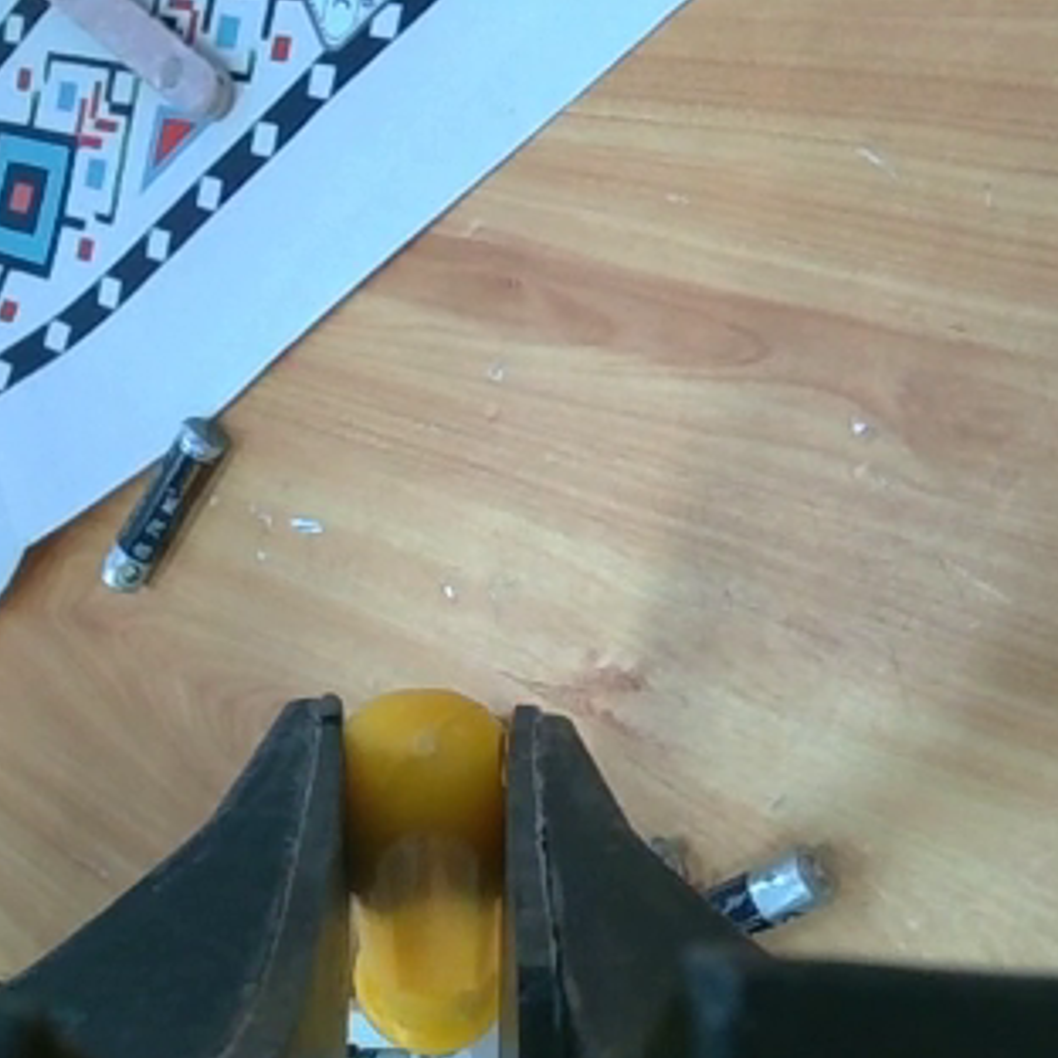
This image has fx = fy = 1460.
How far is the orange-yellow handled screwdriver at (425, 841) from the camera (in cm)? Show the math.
Actual size ≈ 3.5 cm
Edge pixels: (425, 690), (425, 1056)
Apparent size = 1056 − 690 = 366 px
Distance = focal length × actual size ÷ apparent size = 1460 × 3.5 ÷ 366 = 14.0 cm
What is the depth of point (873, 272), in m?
0.22
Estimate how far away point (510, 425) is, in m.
0.26
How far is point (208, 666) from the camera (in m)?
0.31
